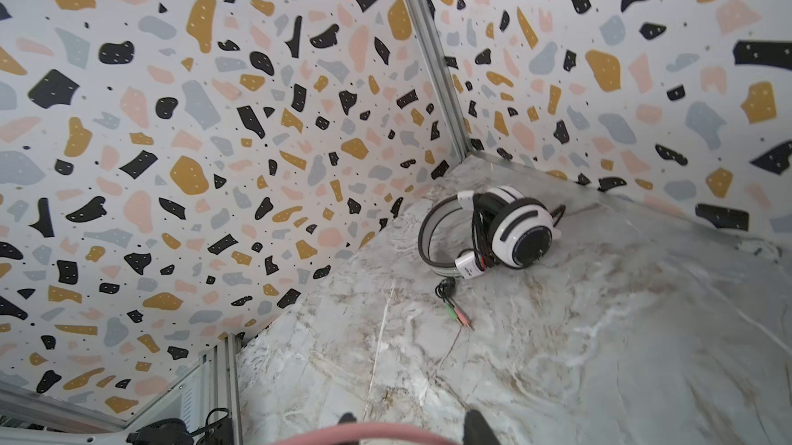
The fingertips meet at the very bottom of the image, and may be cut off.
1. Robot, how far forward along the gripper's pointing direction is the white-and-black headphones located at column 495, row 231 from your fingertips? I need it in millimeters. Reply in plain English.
Ignoring sideways offset, the white-and-black headphones located at column 495, row 231 is ahead of the fingertips along the gripper's axis by 350 millimeters.
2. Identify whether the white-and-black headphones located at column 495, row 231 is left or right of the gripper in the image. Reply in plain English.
The lateral correction needed for the white-and-black headphones located at column 495, row 231 is to the right.
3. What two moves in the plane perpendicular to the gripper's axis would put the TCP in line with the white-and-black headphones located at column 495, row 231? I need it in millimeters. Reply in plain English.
In the end effector's frame, pointing the fingers straight at the white-and-black headphones located at column 495, row 231 calls for a shift of 129 millimeters right and 83 millimeters down.
